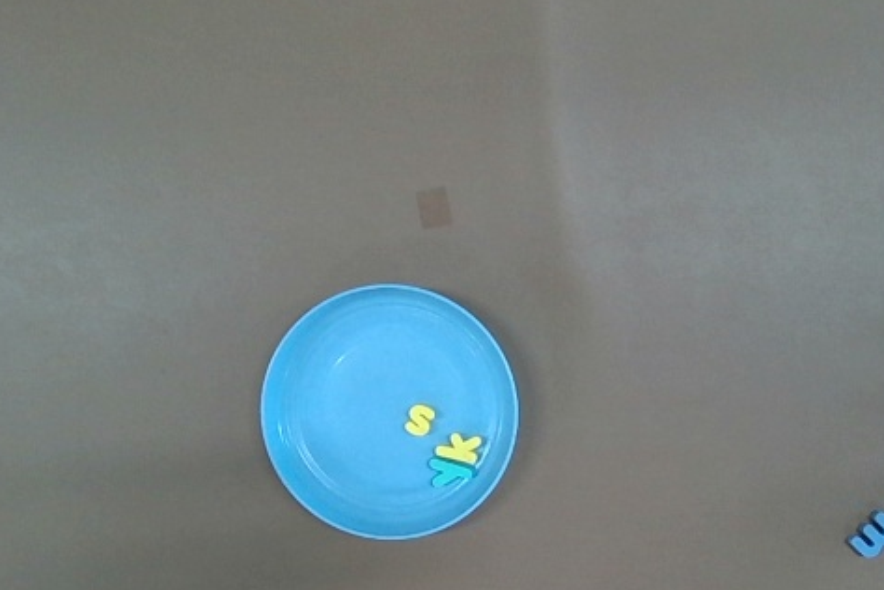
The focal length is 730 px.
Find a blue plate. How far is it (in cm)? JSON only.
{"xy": [375, 351], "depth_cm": 56.9}
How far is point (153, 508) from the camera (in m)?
0.584
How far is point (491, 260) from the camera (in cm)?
56.7
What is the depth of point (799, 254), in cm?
56.6
